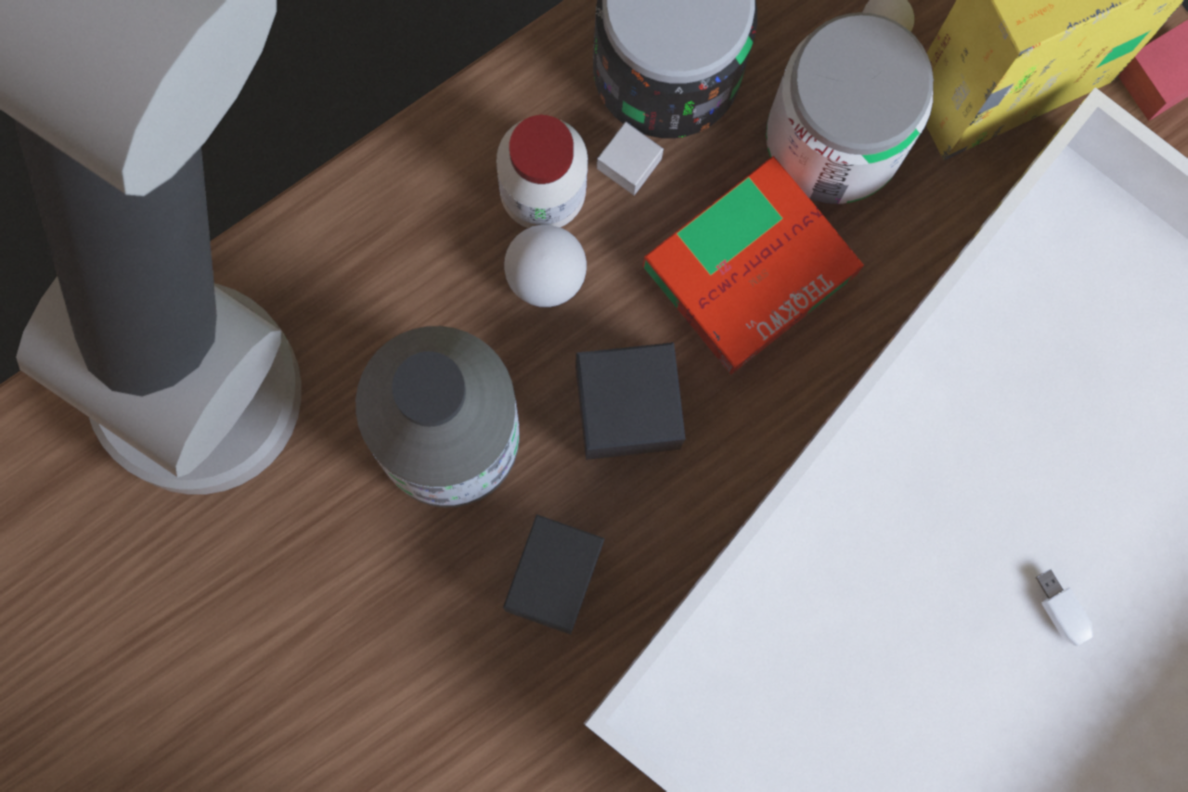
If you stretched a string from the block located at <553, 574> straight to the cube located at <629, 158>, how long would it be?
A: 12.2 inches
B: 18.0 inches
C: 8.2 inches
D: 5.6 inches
C

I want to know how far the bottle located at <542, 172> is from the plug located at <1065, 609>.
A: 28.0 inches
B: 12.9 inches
B

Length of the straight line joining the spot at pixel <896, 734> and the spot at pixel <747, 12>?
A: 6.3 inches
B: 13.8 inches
B

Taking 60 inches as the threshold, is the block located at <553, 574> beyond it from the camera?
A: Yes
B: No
B

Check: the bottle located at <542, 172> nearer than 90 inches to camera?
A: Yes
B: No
A

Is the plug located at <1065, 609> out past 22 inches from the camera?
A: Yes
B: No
A

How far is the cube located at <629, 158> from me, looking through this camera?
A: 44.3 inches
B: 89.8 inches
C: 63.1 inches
A

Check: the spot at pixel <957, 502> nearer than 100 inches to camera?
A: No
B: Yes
B

